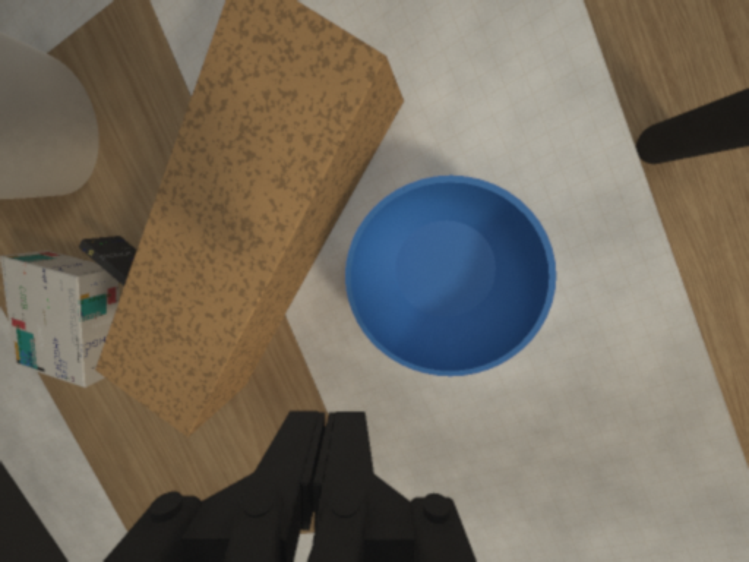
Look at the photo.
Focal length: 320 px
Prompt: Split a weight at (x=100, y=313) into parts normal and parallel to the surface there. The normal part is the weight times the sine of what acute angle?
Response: About 0 degrees

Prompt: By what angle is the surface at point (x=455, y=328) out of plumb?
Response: About 45 degrees

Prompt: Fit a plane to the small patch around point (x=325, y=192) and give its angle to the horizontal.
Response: About 90 degrees

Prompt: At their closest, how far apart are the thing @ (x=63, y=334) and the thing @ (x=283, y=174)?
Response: About 47mm

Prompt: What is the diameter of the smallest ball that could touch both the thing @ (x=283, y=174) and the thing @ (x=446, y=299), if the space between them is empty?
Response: About 20mm

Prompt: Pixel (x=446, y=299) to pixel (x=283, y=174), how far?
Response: About 115mm

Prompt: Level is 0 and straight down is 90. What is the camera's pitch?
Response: About 72 degrees

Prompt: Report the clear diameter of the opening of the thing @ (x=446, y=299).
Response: About 96mm

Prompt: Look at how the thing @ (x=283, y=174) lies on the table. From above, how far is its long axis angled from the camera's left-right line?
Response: About 58 degrees

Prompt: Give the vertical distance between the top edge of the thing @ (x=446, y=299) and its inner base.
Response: About 33mm

